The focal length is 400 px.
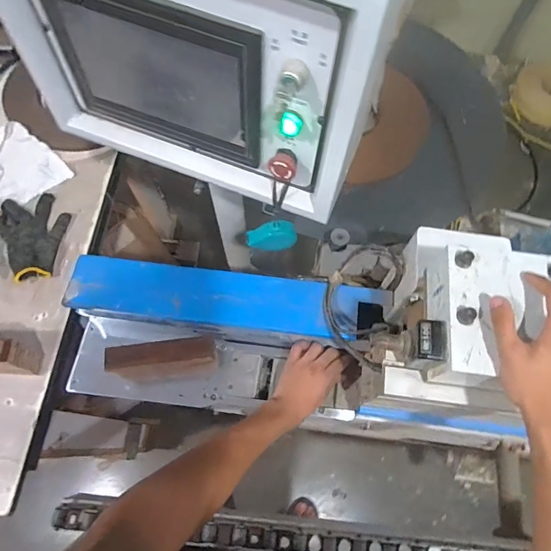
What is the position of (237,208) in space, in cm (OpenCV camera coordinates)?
(-7.8, -14.3, 86.6)

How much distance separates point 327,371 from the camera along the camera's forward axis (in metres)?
0.685

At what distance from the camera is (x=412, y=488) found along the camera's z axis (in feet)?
4.941

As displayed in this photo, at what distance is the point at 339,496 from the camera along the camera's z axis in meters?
1.501

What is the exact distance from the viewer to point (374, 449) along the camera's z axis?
5.025 feet

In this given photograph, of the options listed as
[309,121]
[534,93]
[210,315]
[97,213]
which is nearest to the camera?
[309,121]

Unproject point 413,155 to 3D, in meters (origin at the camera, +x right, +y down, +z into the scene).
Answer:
(0.334, -0.286, 0.944)

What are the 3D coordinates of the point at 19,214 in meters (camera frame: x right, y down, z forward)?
(-0.566, -0.136, 0.932)

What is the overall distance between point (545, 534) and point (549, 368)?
15.0 cm

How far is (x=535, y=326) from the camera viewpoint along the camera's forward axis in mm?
435

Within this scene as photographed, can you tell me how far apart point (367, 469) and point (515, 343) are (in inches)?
51.79

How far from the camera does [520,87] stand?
2228 millimetres

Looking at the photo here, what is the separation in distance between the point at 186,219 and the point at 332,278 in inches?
52.75

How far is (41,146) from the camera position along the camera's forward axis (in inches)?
38.23

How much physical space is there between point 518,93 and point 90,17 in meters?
2.437

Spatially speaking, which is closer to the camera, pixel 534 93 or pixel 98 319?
pixel 98 319

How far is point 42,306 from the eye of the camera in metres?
0.862

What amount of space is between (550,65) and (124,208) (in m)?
2.447

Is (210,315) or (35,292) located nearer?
(210,315)

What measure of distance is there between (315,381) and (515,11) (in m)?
2.386

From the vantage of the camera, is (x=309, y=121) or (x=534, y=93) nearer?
(x=309, y=121)

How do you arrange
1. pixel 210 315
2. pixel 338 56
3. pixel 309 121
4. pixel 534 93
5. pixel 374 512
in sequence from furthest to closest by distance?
1. pixel 534 93
2. pixel 374 512
3. pixel 210 315
4. pixel 309 121
5. pixel 338 56

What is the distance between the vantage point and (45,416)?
0.815 meters
